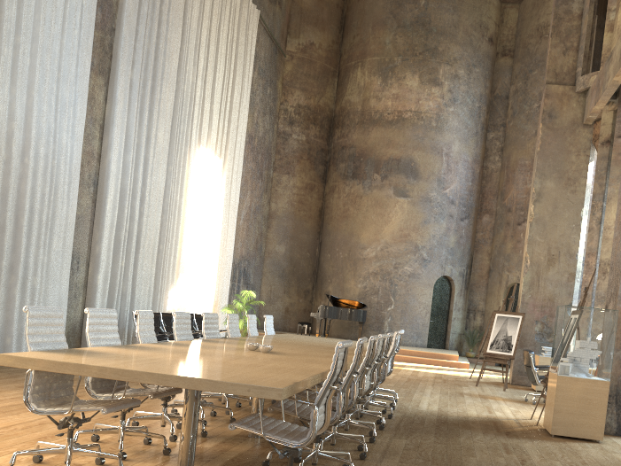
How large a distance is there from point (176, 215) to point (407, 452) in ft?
34.1

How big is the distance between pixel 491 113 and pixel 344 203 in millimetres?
5648

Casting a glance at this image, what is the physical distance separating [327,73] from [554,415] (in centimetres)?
1879

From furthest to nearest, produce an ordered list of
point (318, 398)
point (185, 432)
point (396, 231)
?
1. point (396, 231)
2. point (185, 432)
3. point (318, 398)

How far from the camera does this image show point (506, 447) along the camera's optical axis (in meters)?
7.57

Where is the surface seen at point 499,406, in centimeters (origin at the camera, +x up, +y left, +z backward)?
(-264, -289, -1160)

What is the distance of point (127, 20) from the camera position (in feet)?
44.2

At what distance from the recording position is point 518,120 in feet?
80.6

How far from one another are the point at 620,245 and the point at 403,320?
13.8 metres

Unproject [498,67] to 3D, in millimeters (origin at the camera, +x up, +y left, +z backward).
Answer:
(5256, -6046, -25653)

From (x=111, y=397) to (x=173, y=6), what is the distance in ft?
37.3

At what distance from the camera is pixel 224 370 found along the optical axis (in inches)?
184

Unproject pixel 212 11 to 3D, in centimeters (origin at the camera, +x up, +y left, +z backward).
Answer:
(468, 209, -1758)

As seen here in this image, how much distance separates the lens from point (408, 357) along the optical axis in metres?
20.7

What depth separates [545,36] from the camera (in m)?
24.2

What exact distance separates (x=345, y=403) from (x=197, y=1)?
41.5ft

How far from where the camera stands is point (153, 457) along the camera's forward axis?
5.51 m

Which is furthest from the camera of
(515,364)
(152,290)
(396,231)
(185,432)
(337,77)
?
(337,77)

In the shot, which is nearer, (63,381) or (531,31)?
(63,381)

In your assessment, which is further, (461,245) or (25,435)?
(461,245)

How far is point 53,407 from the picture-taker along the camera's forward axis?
15.4 feet

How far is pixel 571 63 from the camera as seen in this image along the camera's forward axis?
17026 millimetres

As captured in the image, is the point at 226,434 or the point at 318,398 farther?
the point at 226,434
